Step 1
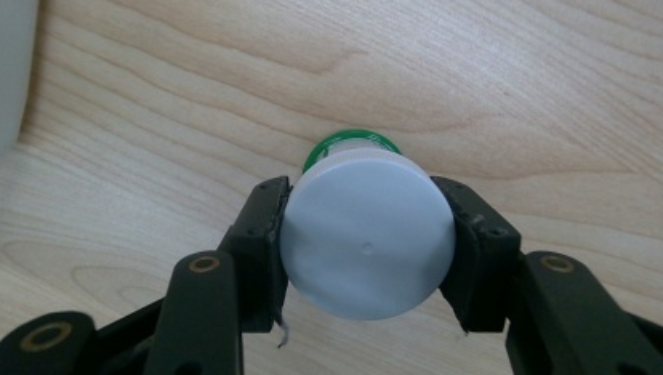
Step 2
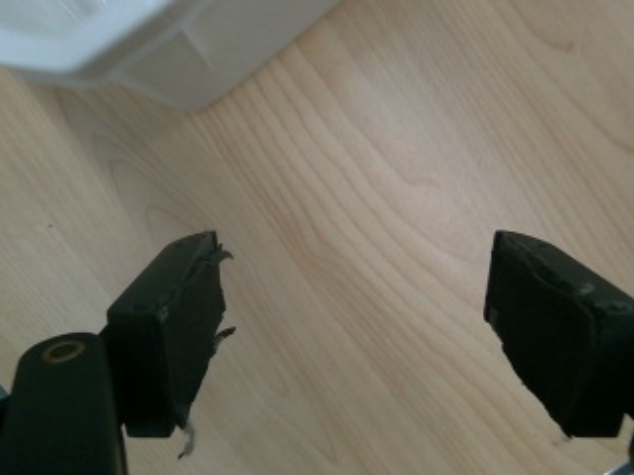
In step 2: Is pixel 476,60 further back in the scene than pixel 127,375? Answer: Yes.
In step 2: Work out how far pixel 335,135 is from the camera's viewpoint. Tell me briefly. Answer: Estimated at 0.220m.
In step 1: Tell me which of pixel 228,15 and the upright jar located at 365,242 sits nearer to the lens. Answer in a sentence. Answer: The closer one is the upright jar located at 365,242.
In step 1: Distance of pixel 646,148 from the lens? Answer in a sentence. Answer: I'd say 0.127m.
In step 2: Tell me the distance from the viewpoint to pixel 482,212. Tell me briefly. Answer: Somewhere near 0.227m.
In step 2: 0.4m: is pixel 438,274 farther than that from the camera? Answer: No.
